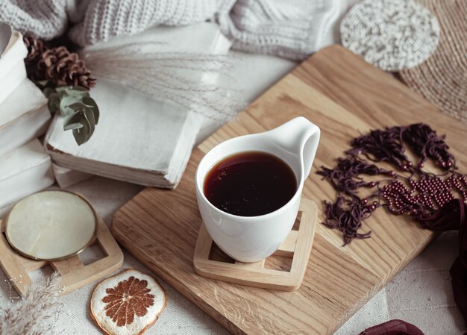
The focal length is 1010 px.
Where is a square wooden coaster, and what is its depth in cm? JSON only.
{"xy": [266, 267], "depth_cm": 86.5}
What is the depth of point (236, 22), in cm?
104.1
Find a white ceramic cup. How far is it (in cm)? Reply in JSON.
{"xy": [271, 223], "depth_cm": 80.0}
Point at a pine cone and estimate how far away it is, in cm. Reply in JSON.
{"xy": [64, 69], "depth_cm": 94.4}
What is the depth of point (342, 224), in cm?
89.3
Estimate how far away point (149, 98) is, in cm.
95.9
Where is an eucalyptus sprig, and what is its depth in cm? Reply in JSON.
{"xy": [74, 110], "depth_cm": 91.1}
